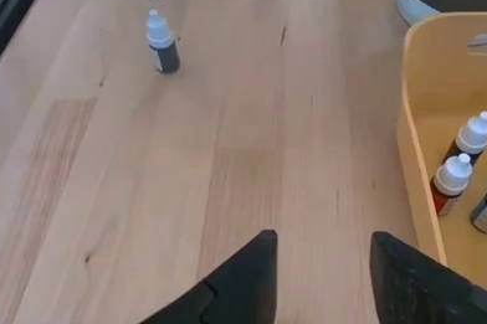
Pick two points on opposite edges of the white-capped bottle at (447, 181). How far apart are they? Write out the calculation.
Actual size: about 1.6 cm
Opposite edges: (436, 174), (462, 191)
Size in pixels = sqrt((462 - 436)^2 + (191 - 174)^2) = 31 px
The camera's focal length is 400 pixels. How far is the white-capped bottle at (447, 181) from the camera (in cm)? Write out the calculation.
Depth = focal length * actual size / size in pixels = 400 * 1.6 / 31 = 20.6 cm
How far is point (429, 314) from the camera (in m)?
0.075
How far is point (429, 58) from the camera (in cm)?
25.0
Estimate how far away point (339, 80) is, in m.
0.314
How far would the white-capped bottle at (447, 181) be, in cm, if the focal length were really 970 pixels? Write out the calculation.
Depth = focal length * actual size / size in pixels = 970 * 1.6 / 31 = 50.1 cm
